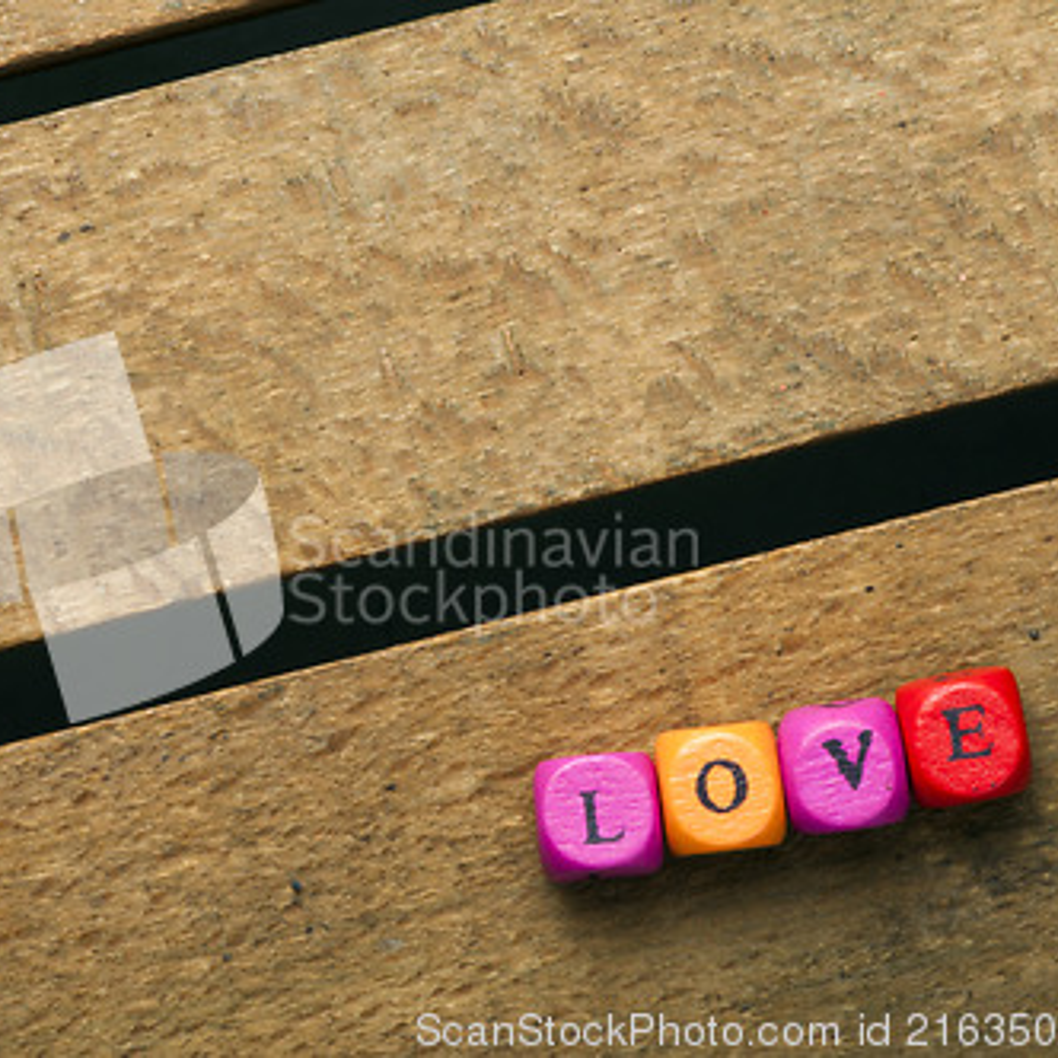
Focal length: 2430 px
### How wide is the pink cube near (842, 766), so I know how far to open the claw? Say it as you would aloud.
One centimetre.

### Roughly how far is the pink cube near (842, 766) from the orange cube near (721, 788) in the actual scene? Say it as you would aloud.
One centimetre.

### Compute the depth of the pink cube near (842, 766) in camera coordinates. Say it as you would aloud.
Nineteen centimetres.

